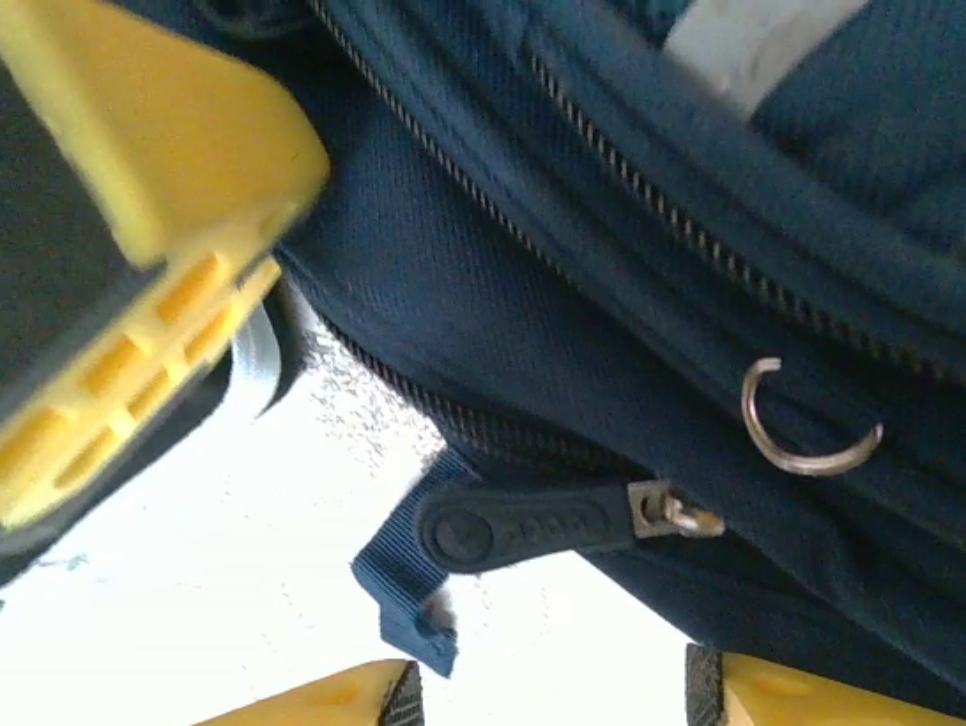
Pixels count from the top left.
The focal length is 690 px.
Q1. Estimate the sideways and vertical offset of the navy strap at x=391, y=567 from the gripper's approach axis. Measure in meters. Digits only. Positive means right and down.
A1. -0.043, 0.044

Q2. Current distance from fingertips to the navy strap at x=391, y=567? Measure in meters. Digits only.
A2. 0.106

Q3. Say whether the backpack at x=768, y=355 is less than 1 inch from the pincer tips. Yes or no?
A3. no

